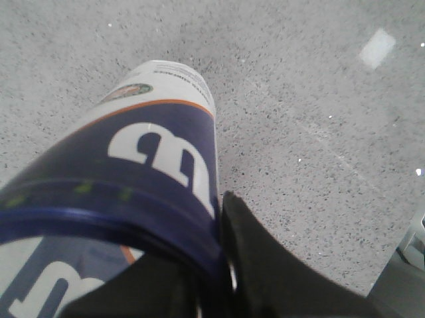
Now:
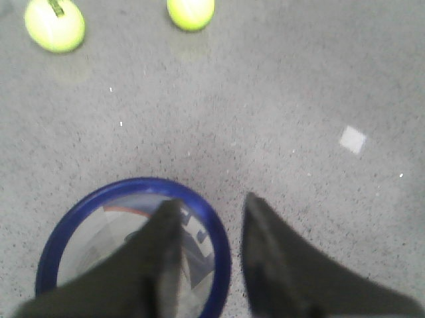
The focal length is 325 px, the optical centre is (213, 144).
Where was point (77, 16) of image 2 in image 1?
out of view
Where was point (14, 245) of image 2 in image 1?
[32, 34]
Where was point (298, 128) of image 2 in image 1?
out of view
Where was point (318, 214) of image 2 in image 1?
[358, 54]
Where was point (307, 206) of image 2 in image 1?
[348, 44]
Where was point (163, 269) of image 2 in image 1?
on the gripper
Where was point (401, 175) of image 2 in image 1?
out of view
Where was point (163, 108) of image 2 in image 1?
out of view
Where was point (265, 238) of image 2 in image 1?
on the gripper
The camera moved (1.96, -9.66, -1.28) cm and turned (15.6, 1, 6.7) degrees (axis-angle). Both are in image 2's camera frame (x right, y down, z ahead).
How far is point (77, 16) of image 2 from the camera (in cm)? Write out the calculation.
In image 1: out of view, so can't triangulate
Estimated depth ~ 40.5 cm
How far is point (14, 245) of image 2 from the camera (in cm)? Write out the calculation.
In image 1: (32, 34)
Lens distortion: small
Corrected for the turn = (32, 34) rotated by (-15.6, -1, -6.7) degrees = (26, 147)
Shift in y = 147 - 245 = -98 px
Pixels from centre = 147 - 144 = 3 px
Depth = (focal length * move down - pixels from centre * move ahead) / shift = (325 * (-9.66) - 3 * (-1.28)) / (-98) = (-3139.5 - (-3.84)) / (-98) = -3135.66 / (-98) = 32.0 cm
